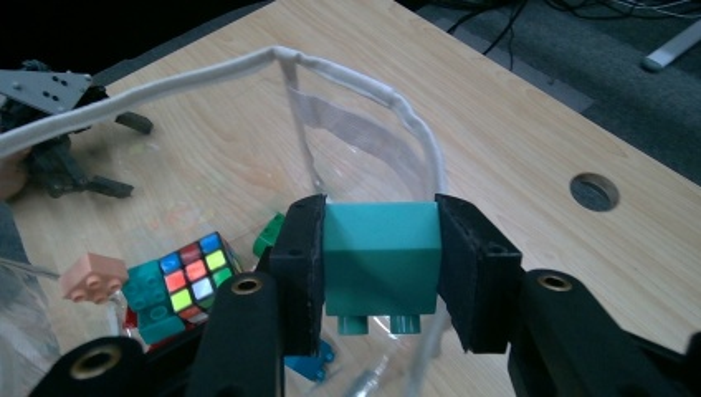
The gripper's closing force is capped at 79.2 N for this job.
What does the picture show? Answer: A black gripper holds a teal toy brick above a clear bag with white edging on a wooden table.
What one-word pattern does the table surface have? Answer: Woodgrain
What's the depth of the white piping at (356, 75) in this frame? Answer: ~0.201 m
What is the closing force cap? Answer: 79.2 N
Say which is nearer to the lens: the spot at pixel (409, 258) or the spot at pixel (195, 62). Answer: The spot at pixel (409, 258)
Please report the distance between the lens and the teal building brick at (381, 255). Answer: ~0.092 m
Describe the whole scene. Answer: A black two-fingered gripper holds a teal toy brick over a light wooden table. Below it, a clear bag with white edging lies around colourful bricks and a puzzle cube. Another black and grey mechanical gripper is at the left, and dark carpet and cables show beyond the table.
